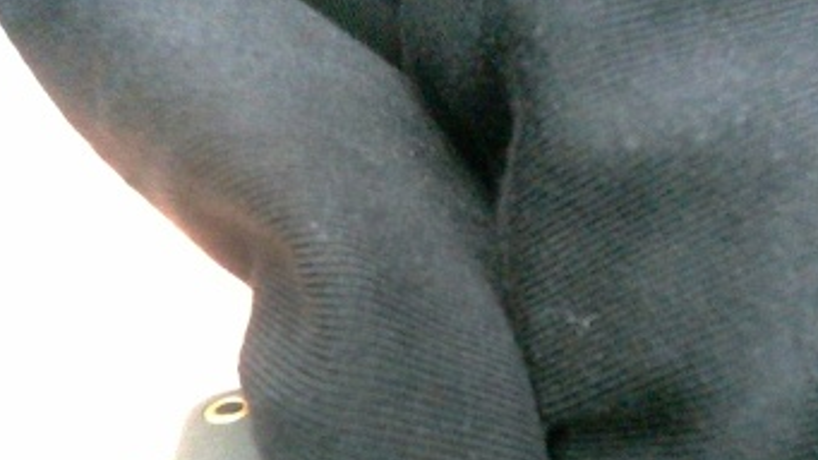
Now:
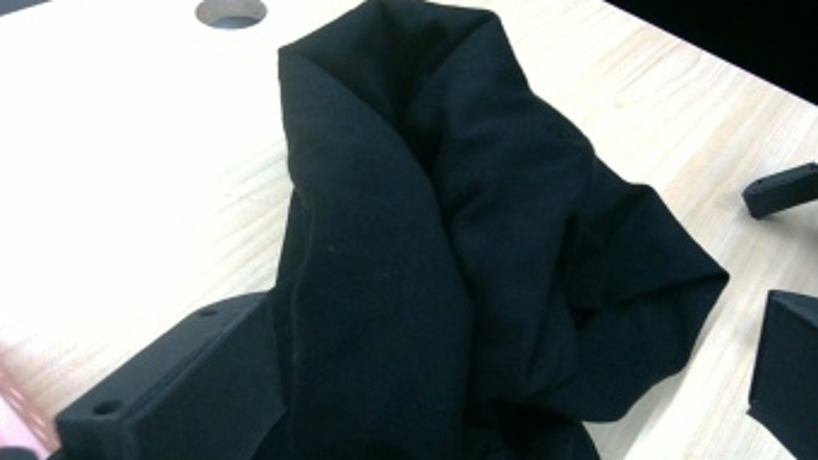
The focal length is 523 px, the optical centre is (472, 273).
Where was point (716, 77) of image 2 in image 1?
out of view
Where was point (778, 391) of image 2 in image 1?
on the gripper
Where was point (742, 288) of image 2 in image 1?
out of view
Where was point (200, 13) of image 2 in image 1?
out of view
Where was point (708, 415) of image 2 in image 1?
out of view
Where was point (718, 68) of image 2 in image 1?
out of view
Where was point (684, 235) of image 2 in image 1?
out of view
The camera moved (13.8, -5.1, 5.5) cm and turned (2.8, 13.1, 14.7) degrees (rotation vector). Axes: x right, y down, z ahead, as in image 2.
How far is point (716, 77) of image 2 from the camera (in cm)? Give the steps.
Match in image 1: out of view, so can't triangulate
Depth by eye ≈ 40.9 cm
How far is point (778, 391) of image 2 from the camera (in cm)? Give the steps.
Match in image 1: it moves with the camera, so can't triangulate
Depth by eye ≈ 8.9 cm
